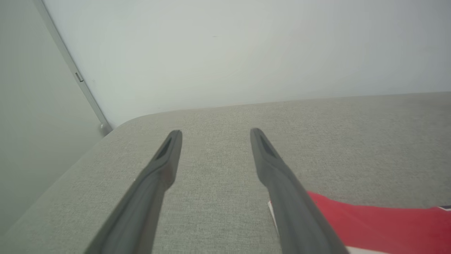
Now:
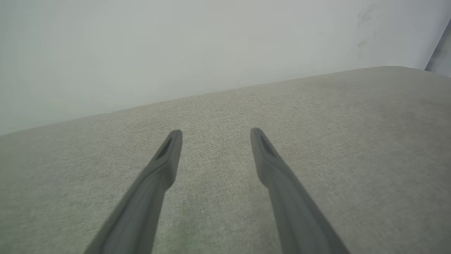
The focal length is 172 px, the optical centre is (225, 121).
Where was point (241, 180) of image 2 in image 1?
[346, 159]
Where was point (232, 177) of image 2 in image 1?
[340, 157]
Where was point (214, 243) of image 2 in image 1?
[331, 184]
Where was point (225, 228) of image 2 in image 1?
[338, 179]
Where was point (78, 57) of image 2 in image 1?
[213, 66]
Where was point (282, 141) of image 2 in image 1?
[378, 142]
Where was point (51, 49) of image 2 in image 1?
[198, 60]
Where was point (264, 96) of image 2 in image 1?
[363, 107]
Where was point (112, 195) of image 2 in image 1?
hidden
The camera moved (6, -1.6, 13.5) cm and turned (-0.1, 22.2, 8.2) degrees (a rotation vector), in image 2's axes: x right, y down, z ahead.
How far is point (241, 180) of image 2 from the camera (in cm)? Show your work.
Same point in image 1: (346, 159)
Lens distortion: small
Corrected for the turn = (346, 159) rotated by (0.1, -22.2, -8.2) degrees = (268, 142)
Disparity in y = 142 - 180 = -38 px
Pixels from centre = 142 - 121 = 21 px
Depth = (focal length · move down - pixels from centre · move ahead) / disparity = (172 · (-1.6) - 21 · 13.5) / (-38) = (-275.2 - 283.5) / (-38) = -558.7 / (-38) = 14.7 cm
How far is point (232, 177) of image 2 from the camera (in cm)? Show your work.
Same point in image 1: (340, 157)
Lens distortion: small
Corrected for the turn = (340, 157) rotated by (0.1, -22.2, -8.2) degrees = (263, 141)
Disparity in y = 141 - 177 = -36 px
Pixels from centre = 141 - 121 = 20 px
Depth = (focal length · move down - pixels from centre · move ahead) / disparity = (172 · (-1.6) - 20 · 13.5) / (-36) = (-275.2 - 270) / (-36) = -545.2 / (-36) = 15.1 cm
